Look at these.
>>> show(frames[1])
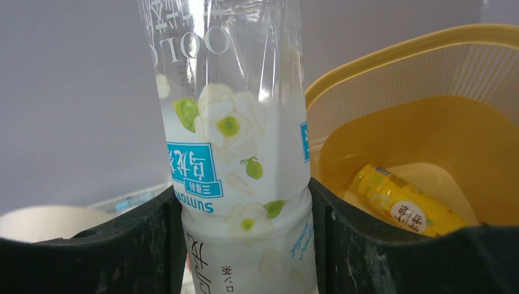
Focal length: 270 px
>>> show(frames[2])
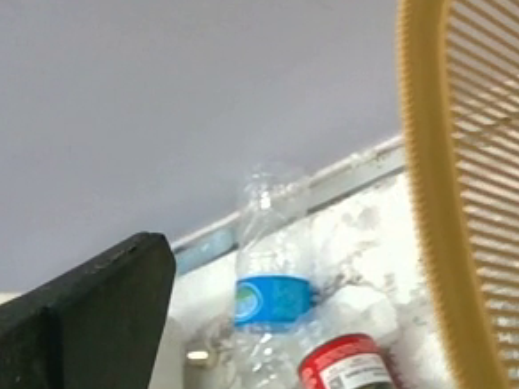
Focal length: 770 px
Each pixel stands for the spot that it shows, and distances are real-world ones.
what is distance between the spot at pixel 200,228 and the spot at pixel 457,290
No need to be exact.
60 cm.
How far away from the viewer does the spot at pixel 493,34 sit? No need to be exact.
27 cm.
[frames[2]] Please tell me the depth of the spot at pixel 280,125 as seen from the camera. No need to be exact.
63 cm.
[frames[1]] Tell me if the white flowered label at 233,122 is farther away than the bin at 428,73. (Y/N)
N.
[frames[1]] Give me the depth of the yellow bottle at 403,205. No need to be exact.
39 cm.
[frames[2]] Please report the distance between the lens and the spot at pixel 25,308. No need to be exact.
11 cm.
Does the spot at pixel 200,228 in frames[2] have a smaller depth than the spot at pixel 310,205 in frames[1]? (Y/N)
N.
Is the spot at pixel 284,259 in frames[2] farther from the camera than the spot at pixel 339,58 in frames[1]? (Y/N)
Y.
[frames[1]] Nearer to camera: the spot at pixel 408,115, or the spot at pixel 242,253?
The spot at pixel 242,253.
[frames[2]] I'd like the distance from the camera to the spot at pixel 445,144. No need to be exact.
25 cm.
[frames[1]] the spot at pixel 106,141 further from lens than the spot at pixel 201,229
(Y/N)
Y.
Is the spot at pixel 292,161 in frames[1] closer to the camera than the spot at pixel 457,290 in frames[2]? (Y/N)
Y.
